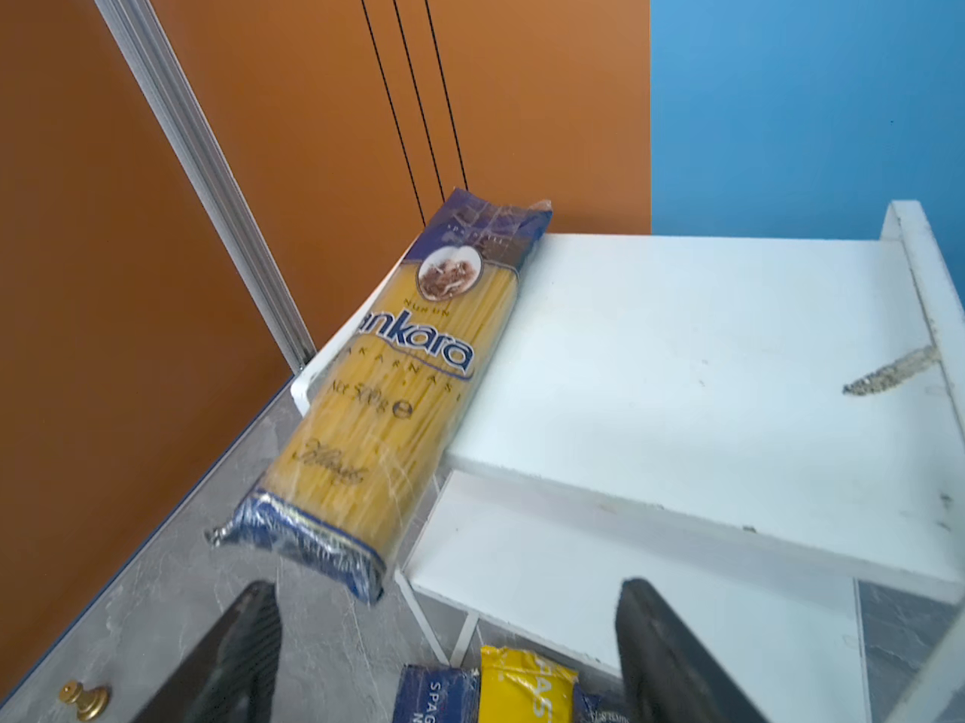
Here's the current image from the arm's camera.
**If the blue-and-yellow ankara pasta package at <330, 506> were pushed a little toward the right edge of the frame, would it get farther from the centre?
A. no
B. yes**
A.

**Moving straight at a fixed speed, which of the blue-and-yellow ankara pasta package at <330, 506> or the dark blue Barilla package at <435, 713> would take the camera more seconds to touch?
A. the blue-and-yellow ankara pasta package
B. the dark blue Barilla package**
B.

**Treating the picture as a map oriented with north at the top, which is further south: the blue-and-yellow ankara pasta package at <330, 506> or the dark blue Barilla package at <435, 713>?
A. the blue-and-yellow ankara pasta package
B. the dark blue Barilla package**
B.

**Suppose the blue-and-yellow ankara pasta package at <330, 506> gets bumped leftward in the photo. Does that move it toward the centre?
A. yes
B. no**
B.

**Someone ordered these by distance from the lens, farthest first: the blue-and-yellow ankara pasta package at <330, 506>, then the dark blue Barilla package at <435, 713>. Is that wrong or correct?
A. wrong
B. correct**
A.

